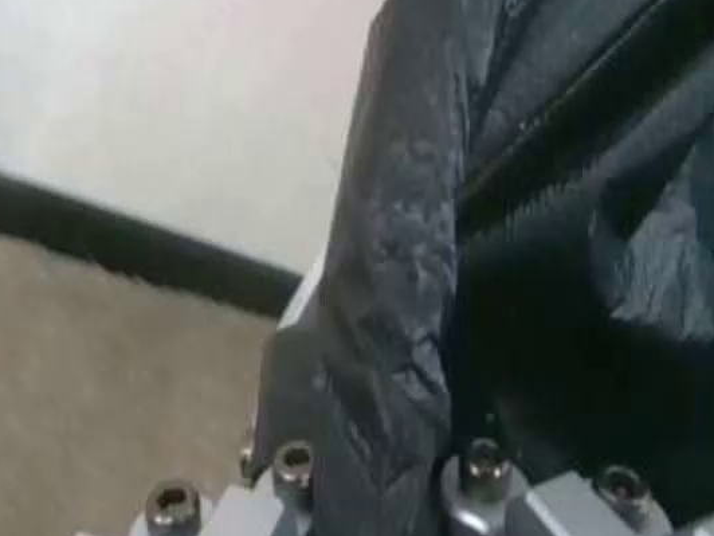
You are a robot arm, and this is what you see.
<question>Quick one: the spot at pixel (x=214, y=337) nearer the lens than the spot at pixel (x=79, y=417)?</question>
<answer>No.</answer>
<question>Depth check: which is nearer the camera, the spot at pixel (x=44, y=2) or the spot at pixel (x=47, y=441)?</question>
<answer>Measured from the camera, the closer of the spot at pixel (x=44, y=2) and the spot at pixel (x=47, y=441) is the spot at pixel (x=44, y=2).</answer>
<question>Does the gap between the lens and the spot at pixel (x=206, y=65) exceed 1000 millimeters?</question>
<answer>No.</answer>
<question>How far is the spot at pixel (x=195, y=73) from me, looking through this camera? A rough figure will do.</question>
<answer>In this image, the depth of the spot at pixel (x=195, y=73) is roughly 475 millimeters.</answer>
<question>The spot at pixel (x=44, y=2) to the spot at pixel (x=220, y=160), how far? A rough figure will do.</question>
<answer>Straight-line distance, the spot at pixel (x=44, y=2) to the spot at pixel (x=220, y=160): 160 millimeters.</answer>
